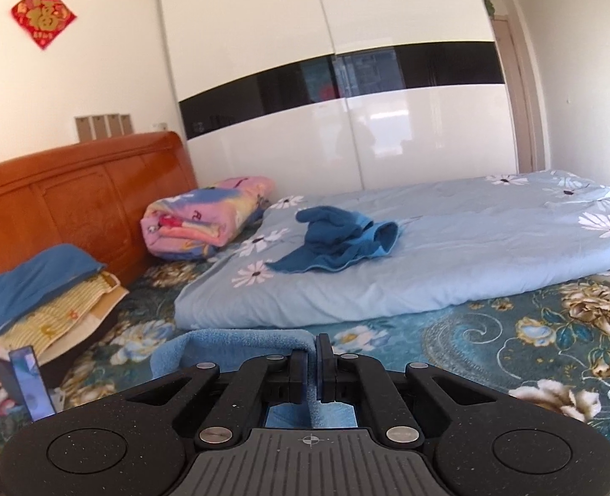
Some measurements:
The z-distance from the camera to the glossy wardrobe near column 398, row 137 is 1.73 m.
The distance separating the glossy wardrobe near column 398, row 137 and point column 305, row 146 is roughly 0.56 m.
Between point column 493, row 105 and point column 184, row 263, the one more in the foreground is point column 184, row 263.
The z-distance from the camera to point column 511, row 323 is 0.45 m.
The picture puts point column 520, row 157 at a depth of 2.88 m.
